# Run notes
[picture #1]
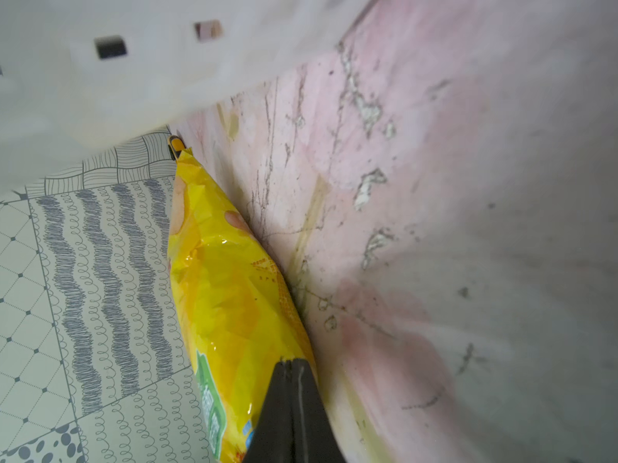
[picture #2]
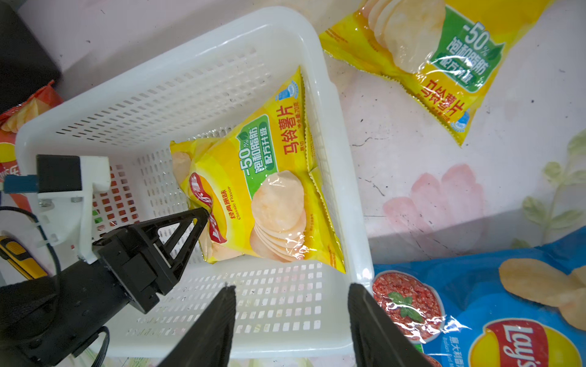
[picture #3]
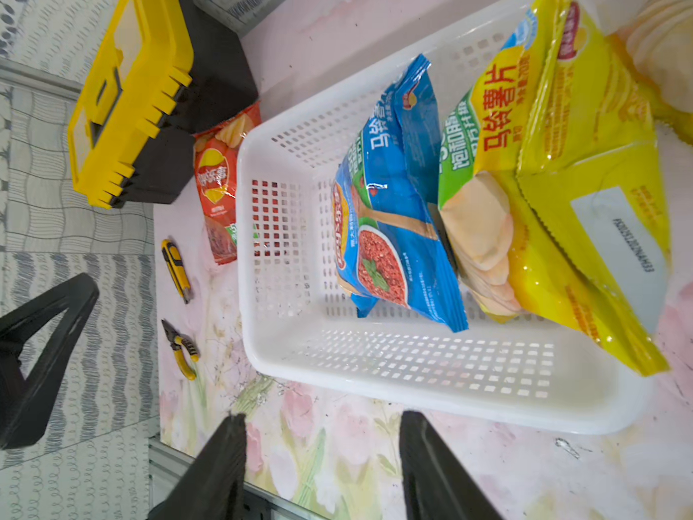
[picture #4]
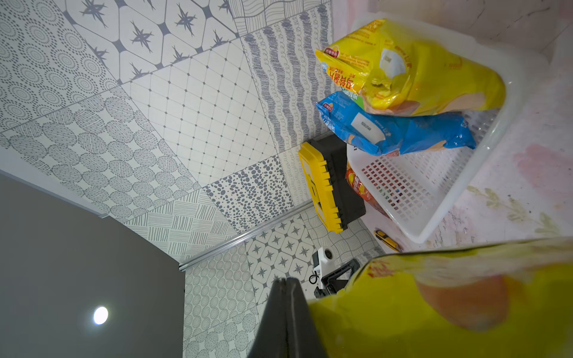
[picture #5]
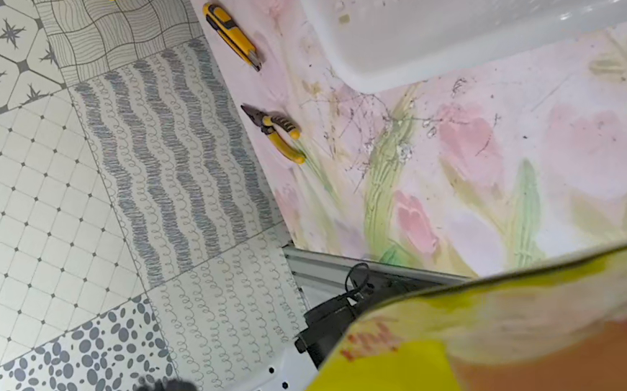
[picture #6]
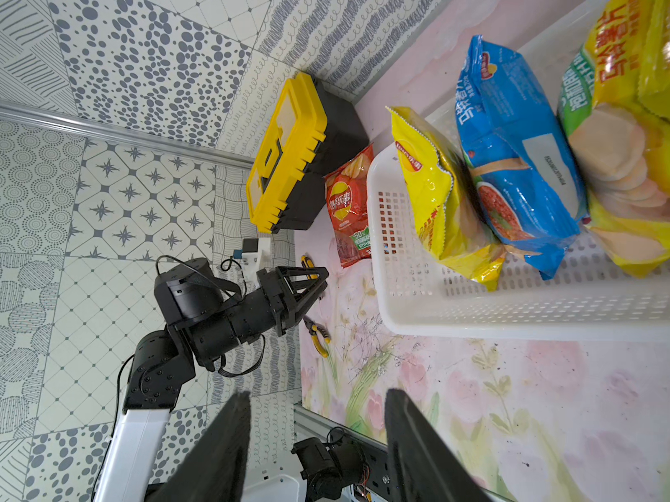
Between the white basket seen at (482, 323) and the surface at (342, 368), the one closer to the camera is the white basket seen at (482, 323).
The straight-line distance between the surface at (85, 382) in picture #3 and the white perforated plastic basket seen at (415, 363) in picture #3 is 0.71 meters.
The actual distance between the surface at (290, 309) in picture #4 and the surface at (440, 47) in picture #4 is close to 0.27 meters.
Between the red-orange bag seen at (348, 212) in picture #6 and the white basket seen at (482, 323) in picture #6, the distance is 0.31 meters.
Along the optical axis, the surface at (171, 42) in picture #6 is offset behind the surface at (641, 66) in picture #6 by 0.35 meters.
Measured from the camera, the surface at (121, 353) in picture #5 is 0.78 meters away.
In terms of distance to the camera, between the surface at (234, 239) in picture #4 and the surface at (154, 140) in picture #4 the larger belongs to the surface at (234, 239) in picture #4.
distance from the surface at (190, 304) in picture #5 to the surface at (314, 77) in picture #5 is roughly 0.44 meters
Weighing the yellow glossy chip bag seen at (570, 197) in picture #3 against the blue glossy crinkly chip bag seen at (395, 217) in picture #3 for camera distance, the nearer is the yellow glossy chip bag.
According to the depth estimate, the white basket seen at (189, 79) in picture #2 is 0.19 meters from the camera.
